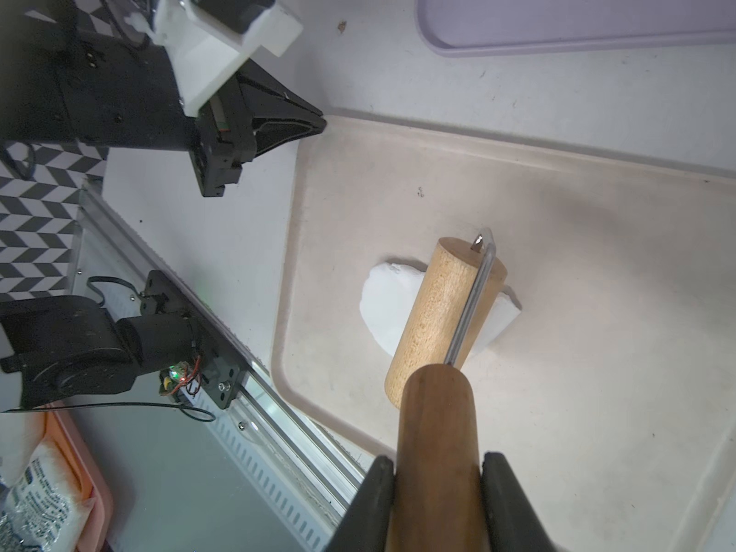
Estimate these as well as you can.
Could you work out the distance between the beige tray located at (624, 335) and the spot at (167, 408)? [centimeters]
Close to 55.4 centimeters.
Estimate, in the real 3D scene, the distance from the lilac tray located at (624, 29) to the wooden roller located at (438, 311). [centimeters]
My estimate is 20.6 centimeters.
The spot at (306, 122) further away than the wooden roller located at (438, 311)?
Yes.
The dough located at (385, 306) further away than the spot at (203, 255)?
No.
How far away does the beige tray located at (624, 335) sit from the point where this was shot? [centimeters]
The depth is 18.5 centimeters.
How much is the distance from the dough located at (385, 306) to the spot at (600, 447)? [centimeters]
It's about 19.1 centimeters.
